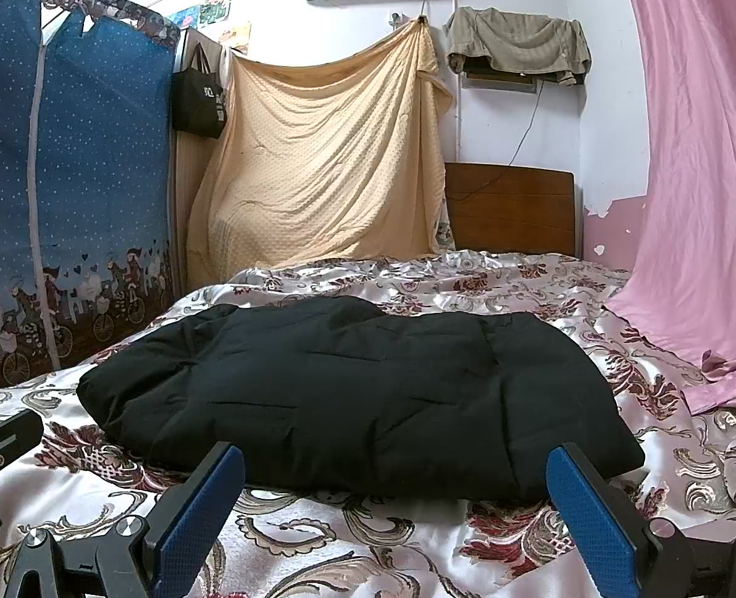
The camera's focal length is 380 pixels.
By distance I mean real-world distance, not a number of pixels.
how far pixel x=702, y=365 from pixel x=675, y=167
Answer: 23.8in
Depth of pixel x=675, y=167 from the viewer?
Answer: 28.3in
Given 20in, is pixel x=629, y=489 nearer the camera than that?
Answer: yep
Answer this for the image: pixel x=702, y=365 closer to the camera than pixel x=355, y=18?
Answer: yep
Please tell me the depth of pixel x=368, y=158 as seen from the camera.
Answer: 67.4in
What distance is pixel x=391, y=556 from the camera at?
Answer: 7.0in
